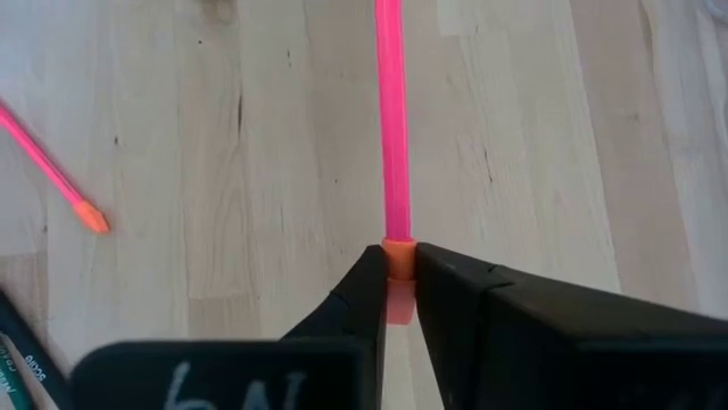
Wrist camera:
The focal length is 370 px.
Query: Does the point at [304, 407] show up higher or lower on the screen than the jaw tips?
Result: Lower
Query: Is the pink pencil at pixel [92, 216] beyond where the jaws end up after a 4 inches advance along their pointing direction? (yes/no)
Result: Yes
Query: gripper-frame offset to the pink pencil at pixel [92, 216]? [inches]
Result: Left 7.6 inches, down 1.5 inches and forward 5.0 inches
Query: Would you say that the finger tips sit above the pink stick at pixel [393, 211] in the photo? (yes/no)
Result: No
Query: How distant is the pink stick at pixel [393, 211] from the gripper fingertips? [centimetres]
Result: Approx. 1.7 centimetres
